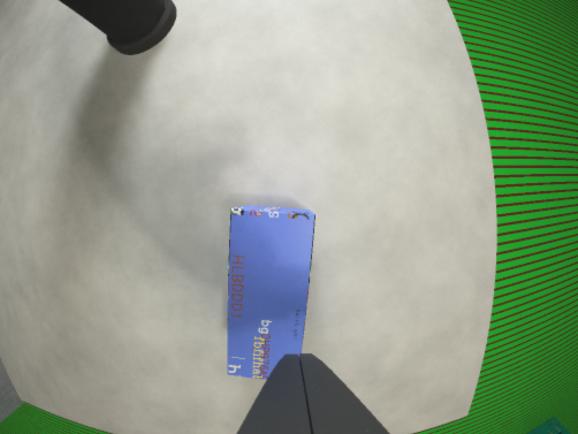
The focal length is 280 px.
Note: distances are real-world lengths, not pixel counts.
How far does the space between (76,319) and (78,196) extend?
16.8 cm

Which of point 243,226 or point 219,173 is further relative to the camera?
point 219,173

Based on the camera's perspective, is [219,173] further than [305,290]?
Yes

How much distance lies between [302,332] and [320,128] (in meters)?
0.182

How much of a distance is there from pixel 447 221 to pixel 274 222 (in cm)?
19.1

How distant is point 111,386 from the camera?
0.281 m

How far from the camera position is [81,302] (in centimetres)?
27.2

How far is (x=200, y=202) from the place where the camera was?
0.261 m

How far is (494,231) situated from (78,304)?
1.713 ft

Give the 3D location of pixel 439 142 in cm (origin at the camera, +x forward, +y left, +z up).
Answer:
(25.2, -15.7, 8.0)

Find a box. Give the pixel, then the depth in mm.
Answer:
(267, 286), 188 mm

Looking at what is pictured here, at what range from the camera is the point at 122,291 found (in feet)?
0.883

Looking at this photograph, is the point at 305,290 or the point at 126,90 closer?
the point at 305,290

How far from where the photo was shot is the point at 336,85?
0.251 meters

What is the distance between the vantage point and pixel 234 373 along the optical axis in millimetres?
194

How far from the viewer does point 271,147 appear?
0.840 ft

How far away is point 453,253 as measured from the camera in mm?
260

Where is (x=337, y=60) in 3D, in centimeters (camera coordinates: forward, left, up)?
(24.9, -5.1, 16.0)
